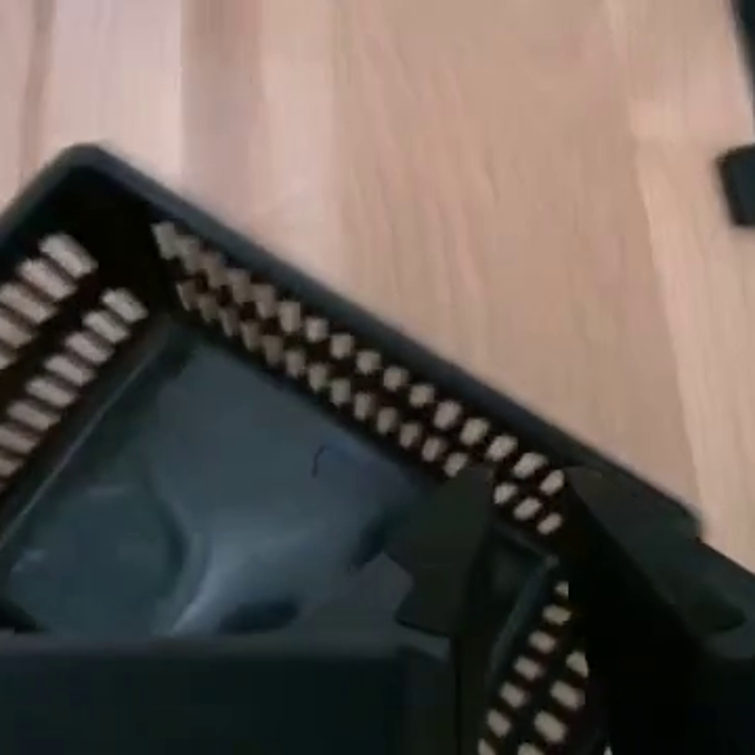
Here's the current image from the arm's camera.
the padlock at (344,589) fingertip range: Padlock not visible
the basket at (139,483) left/right of gripper: Left
